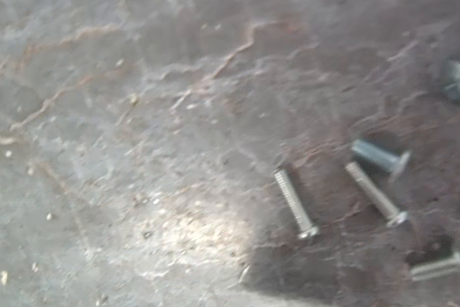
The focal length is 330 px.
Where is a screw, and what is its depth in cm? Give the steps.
Pixel: (384, 205)
Edges: (345, 168), (400, 223)
Span in the image = √((400 − 345)² + (223 − 168)²) = 78 px
Real span ≈ 2.4 cm
Distance from the camera = focal length × real span / span in the image = 330 × 2.4 / 78 = 10.2 cm
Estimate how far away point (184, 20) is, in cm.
9.8
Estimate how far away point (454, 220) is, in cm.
10.0
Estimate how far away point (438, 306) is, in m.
0.109
